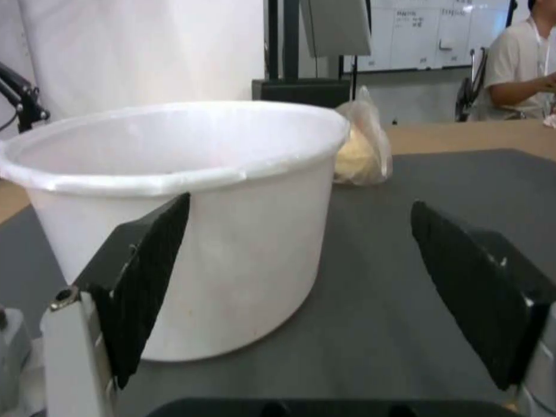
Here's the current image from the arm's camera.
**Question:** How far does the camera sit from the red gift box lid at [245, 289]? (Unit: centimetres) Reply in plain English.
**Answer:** I can't find the red gift box lid in this picture.

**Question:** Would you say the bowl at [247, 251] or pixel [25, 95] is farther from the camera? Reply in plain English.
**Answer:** Seen from the camera, of the bowl at [247, 251] and pixel [25, 95] the further one is pixel [25, 95].

